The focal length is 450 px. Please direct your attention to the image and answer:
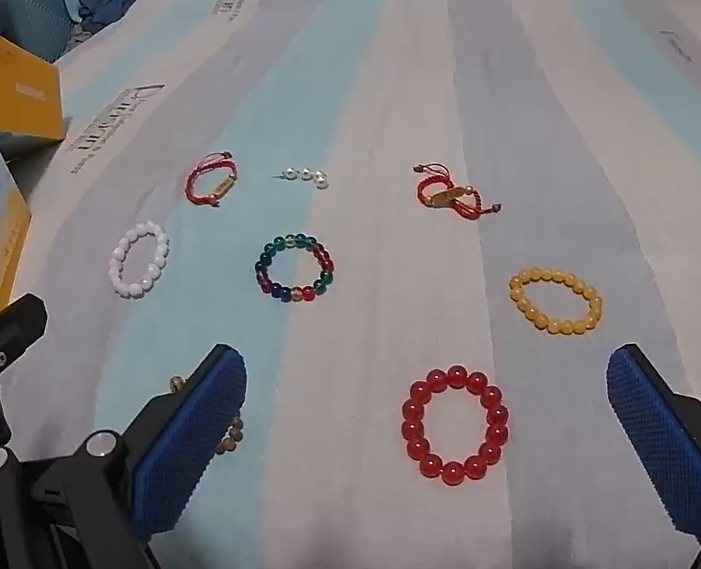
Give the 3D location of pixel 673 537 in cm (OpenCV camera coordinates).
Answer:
(18.2, 16.5, 18.5)

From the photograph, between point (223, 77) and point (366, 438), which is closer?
point (366, 438)

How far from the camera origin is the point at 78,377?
313 mm

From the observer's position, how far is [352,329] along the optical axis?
12.59 inches

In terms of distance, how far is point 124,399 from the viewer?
299 mm

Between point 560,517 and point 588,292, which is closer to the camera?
point 560,517

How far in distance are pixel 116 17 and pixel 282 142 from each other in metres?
1.000

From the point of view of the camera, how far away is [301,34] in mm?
736

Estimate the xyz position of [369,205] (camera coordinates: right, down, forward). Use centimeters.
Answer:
(1.7, -7.0, 39.6)

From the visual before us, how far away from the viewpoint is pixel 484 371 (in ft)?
0.935

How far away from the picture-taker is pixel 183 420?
3.27 inches

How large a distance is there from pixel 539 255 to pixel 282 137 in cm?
31.5

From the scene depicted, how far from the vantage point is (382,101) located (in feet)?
1.742

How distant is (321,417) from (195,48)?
0.775 metres

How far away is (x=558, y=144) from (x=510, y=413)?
31.8cm

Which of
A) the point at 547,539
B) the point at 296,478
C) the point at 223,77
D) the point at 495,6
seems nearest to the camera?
the point at 547,539

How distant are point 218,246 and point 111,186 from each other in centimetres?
20.2

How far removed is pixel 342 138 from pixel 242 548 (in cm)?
40.7

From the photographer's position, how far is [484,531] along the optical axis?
22.1 cm

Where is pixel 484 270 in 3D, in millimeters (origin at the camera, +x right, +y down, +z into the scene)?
(103, -10, 336)

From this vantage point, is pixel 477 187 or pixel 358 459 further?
pixel 477 187

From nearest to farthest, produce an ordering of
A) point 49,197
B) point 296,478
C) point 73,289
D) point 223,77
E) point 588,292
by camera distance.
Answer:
1. point 296,478
2. point 588,292
3. point 73,289
4. point 49,197
5. point 223,77

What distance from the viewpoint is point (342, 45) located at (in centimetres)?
67.5
